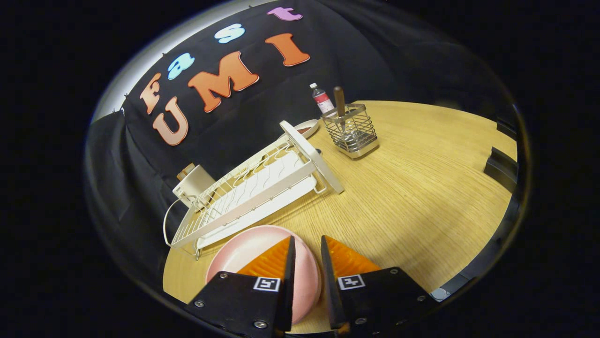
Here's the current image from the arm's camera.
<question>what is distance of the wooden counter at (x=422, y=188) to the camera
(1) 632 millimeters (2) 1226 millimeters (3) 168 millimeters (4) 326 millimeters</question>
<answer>3</answer>
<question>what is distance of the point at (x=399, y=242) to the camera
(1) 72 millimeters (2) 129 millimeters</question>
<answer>2</answer>
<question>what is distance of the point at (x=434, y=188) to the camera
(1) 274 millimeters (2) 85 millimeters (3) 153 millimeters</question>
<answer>3</answer>
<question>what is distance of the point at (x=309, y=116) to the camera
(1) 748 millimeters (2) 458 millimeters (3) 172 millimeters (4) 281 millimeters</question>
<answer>1</answer>
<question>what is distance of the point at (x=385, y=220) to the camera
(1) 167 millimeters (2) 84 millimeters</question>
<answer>1</answer>
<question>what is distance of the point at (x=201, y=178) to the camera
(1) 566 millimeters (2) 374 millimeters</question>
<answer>1</answer>
